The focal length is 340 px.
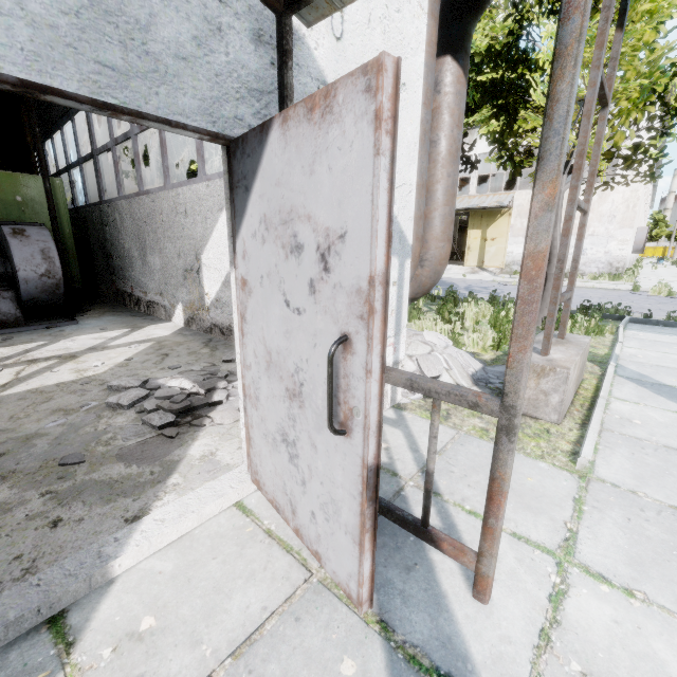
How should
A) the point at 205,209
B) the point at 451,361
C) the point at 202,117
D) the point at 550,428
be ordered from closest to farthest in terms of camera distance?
the point at 202,117, the point at 550,428, the point at 451,361, the point at 205,209

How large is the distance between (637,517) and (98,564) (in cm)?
329

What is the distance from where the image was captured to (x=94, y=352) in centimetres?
521

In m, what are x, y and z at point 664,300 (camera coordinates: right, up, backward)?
(11.63, 1.34, -12.06)

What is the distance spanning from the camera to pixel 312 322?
149 centimetres

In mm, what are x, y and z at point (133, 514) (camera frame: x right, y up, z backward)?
(-1273, -1096, -2105)

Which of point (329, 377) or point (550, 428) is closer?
point (329, 377)

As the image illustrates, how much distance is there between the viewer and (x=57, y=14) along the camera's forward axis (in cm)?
127

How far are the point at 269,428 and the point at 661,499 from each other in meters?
2.83

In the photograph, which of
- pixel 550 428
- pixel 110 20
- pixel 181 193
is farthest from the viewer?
pixel 181 193

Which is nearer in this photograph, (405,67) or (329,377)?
(329,377)

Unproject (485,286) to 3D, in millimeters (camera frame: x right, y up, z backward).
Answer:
(6945, 2482, -16047)

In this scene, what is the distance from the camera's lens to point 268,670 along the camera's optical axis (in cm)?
143

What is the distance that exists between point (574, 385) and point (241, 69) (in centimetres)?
434

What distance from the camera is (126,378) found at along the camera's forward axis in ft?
13.0

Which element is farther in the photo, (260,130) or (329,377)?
(260,130)

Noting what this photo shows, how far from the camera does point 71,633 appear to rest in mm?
1552

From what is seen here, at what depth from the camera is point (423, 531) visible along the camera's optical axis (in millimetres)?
1863

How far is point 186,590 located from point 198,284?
211 inches

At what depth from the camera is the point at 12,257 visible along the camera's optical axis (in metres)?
6.06

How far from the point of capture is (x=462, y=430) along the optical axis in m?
3.33

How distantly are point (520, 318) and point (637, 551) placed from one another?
183cm

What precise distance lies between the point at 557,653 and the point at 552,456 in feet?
5.62
